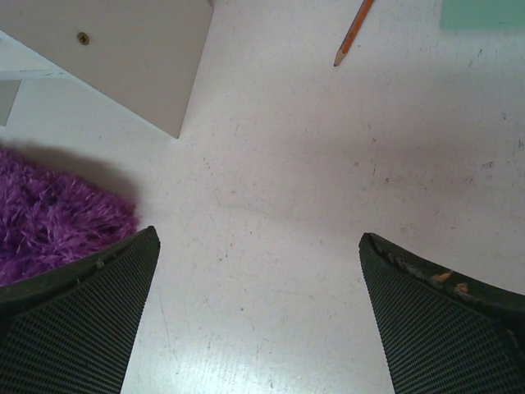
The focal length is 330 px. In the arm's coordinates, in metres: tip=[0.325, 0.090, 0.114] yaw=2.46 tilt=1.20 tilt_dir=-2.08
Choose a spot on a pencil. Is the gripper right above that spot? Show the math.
Pencil: at (363, 16)
Where the gripper would land: (315, 260)
Gap right in the image: about 0.051 m
Gap up in the image: about 0.196 m
Image right, in the arm's axes = (cos(yaw), sin(yaw)) = (cos(2.46), sin(2.46)) = (-0.777, 0.630)
Image up, in the arm's axes = (-sin(yaw), cos(yaw)) = (-0.630, -0.777)
Move = gap right * image right + gap up * image up = 0.051 * (-0.777, 0.630) + 0.196 * (-0.630, -0.777) = (-0.163, -0.120) m
Goal = tip + move = (0.325, 0.090) + (-0.163, -0.120) = (0.162, -0.030) m
Distance to move = sqrt((-0.163)^2 + (-0.120)^2) = 0.202 m
Lined up (within 0.02 m)? 0.202 >= 0.02, so no
